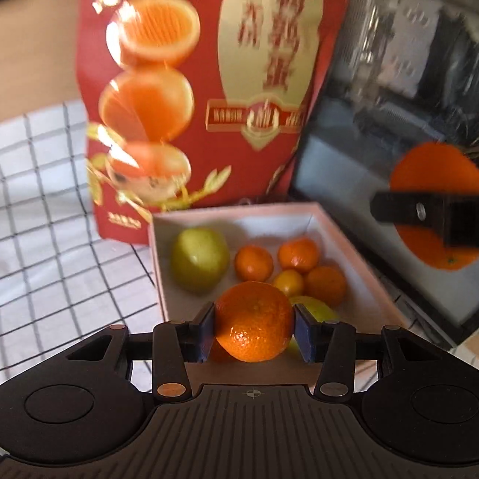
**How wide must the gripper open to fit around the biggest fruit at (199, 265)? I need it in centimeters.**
Just about 5.6 cm.

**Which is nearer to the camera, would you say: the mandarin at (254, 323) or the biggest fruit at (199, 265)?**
Going with the mandarin.

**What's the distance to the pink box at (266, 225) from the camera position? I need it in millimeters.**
Approximately 316 mm.

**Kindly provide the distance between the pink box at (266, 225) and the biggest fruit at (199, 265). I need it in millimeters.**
Roughly 101 mm.

